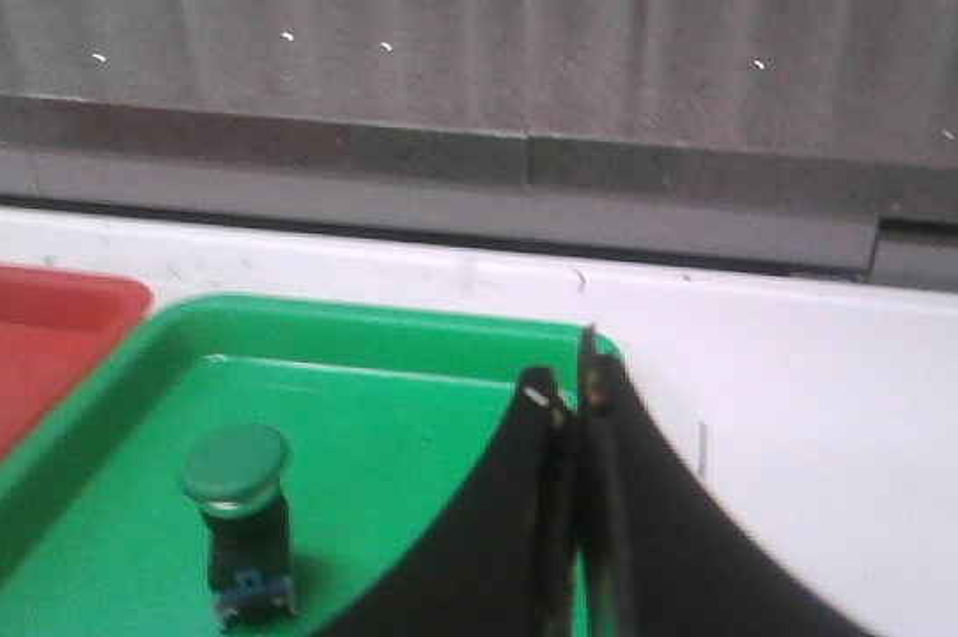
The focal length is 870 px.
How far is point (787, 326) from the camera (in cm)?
52.9
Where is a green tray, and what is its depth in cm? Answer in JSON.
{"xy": [388, 399], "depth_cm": 46.3}
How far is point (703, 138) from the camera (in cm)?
55.1
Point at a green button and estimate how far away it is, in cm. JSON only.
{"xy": [231, 473], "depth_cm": 31.0}
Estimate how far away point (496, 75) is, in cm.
64.7
